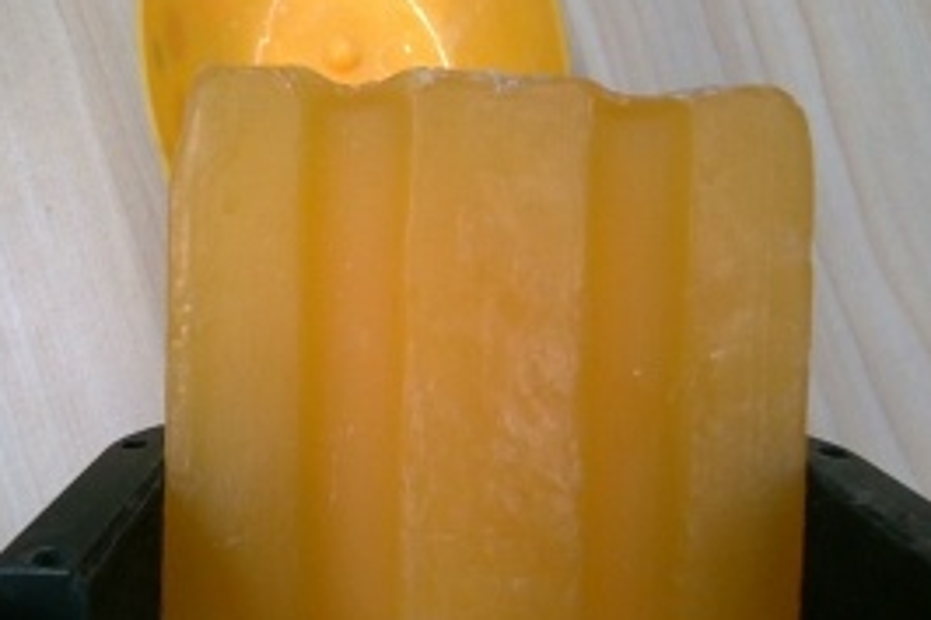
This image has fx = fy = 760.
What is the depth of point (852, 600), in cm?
7.4
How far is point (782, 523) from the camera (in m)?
0.079
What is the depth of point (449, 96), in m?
0.077
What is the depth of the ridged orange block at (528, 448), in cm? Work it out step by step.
Real span ≈ 6.6 cm
Edge pixels: (169, 448), (803, 448)
Span in the image = 803 − 169 = 634 px
Depth = focal length × real span ÷ span in the image = 760 × 6.6 ÷ 634 = 7.9 cm
